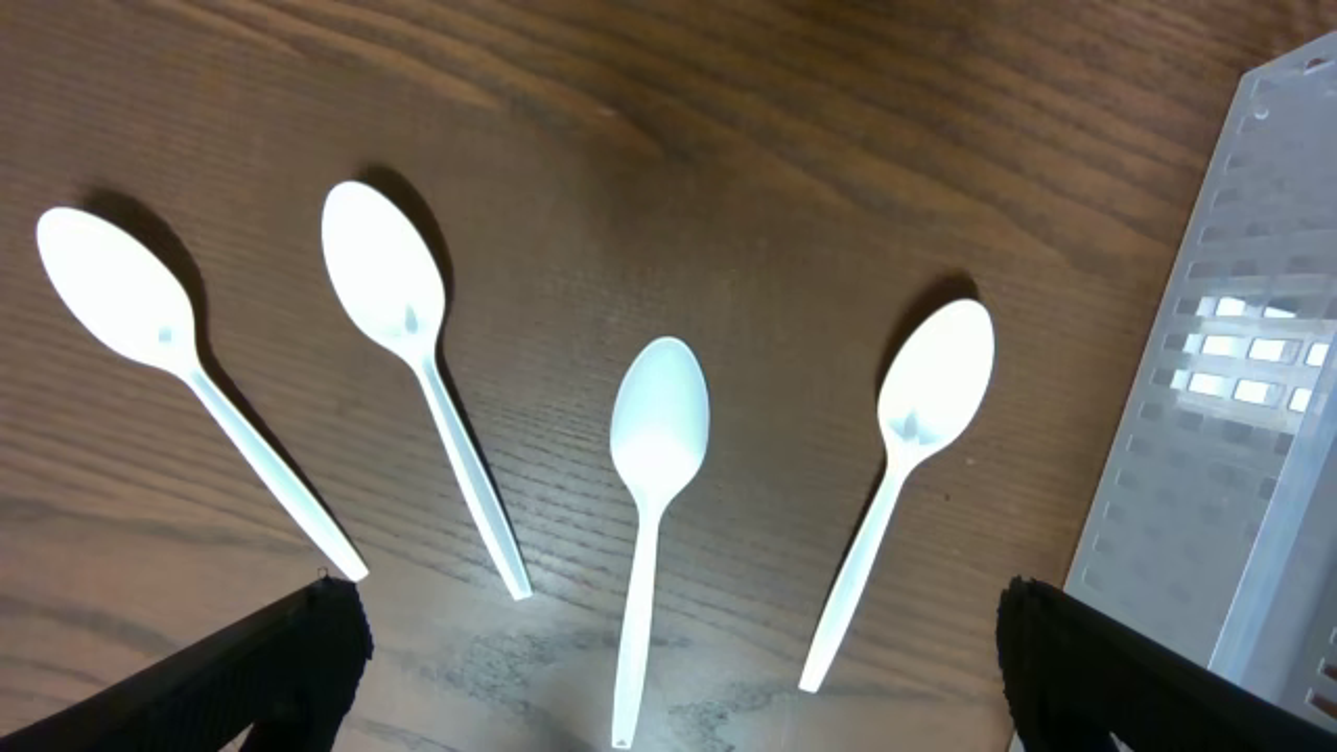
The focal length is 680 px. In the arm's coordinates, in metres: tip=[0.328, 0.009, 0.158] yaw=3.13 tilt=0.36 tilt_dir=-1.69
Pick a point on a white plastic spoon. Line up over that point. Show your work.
White plastic spoon: at (661, 410)
Going straight down, the gripper lands at: (653, 423)
Error right in the image ~ 0.003 m
Error up in the image ~ 0.004 m
Image right, in the arm's axes = (cos(yaw), sin(yaw)) = (cos(3.13), sin(3.13)) = (-1.000, 0.012)
Image up, in the arm's axes = (-sin(yaw), cos(yaw)) = (-0.012, -1.000)
Move = error right * image right + error up * image up = 0.003 * (-1.000, 0.012) + 0.004 * (-0.012, -1.000) = (-0.003, -0.004) m
Goal = tip + move = (0.328, 0.009) + (-0.003, -0.004) = (0.325, 0.005) m
Length of the move = sqrt((-0.003)**2 + (-0.004)**2) = 0.005 m
Already lined up (within 0.02 m)? 0.005 < 0.02, so yes
